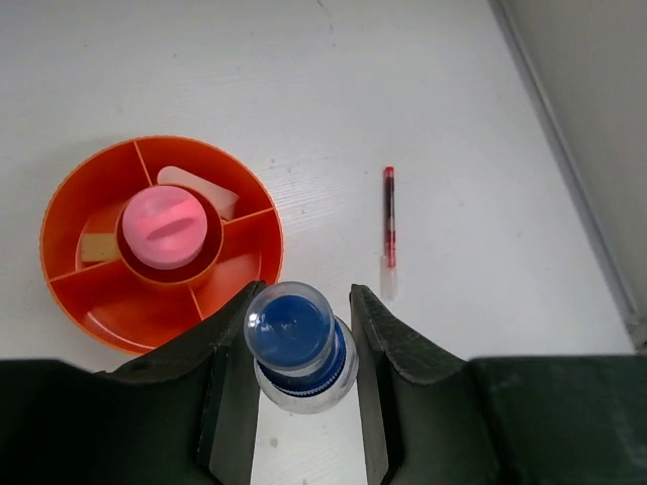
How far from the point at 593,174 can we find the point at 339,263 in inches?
16.85

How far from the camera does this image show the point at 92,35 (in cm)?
35.6

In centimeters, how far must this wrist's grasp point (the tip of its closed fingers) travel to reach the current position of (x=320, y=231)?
24.6

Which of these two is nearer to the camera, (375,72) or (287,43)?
(287,43)

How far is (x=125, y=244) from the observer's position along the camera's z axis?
226mm

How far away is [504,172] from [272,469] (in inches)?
16.61

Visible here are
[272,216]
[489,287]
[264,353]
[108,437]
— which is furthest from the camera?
[489,287]

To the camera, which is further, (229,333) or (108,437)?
(229,333)

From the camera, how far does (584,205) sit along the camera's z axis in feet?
1.769

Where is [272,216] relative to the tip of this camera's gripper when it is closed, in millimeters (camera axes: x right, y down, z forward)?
(-33, -39, 137)

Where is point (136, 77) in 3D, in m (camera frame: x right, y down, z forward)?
(-0.175, -0.158, 0.362)

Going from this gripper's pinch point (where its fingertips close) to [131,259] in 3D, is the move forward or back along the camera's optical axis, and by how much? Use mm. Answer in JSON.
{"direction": "forward", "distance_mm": 75}

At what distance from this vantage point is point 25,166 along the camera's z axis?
0.318 metres

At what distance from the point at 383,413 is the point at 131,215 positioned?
0.176m

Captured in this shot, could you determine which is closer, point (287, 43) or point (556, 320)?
point (287, 43)

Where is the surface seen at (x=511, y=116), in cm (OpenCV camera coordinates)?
(24.3, -17.3, 51.6)

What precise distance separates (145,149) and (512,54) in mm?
512

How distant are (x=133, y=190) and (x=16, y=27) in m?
0.186

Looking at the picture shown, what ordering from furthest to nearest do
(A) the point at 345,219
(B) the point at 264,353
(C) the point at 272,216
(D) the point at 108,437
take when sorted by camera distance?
1. (A) the point at 345,219
2. (C) the point at 272,216
3. (B) the point at 264,353
4. (D) the point at 108,437

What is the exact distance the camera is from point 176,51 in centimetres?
38.0

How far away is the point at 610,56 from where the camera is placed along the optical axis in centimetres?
50.9

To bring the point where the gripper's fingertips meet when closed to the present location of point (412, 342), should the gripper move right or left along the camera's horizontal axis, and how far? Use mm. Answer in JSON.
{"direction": "right", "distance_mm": 25}

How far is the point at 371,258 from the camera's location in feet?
1.332

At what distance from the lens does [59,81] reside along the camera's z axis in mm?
339

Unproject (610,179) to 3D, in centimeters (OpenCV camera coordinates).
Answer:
(39.8, -9.7, 54.9)

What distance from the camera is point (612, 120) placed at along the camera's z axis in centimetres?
52.7

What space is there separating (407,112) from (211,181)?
26.3cm
